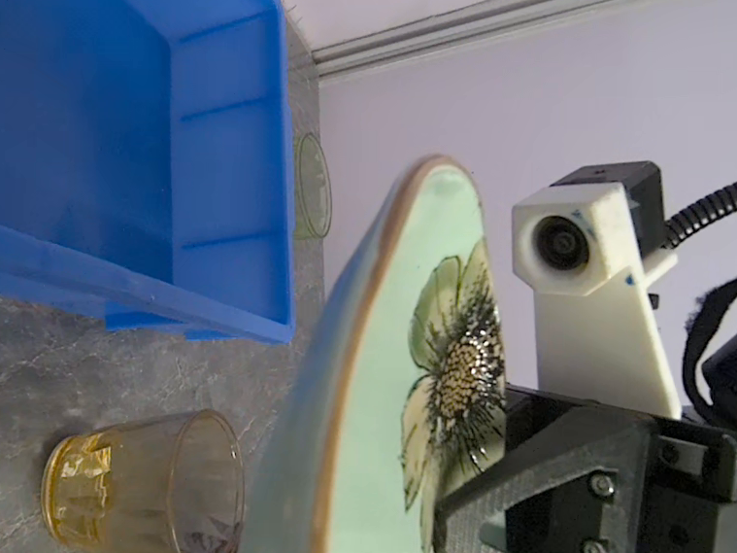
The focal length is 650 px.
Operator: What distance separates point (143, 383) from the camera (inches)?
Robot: 17.2 inches.
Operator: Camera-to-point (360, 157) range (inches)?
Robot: 37.0 inches.
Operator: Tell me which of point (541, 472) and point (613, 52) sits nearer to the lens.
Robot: Point (541, 472).
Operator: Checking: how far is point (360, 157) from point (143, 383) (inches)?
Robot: 22.4 inches.
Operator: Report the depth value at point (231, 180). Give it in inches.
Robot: 18.8 inches.
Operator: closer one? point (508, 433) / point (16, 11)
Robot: Point (508, 433).
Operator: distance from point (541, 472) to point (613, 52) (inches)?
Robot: 30.7 inches.
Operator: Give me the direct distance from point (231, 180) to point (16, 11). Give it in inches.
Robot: 7.0 inches.
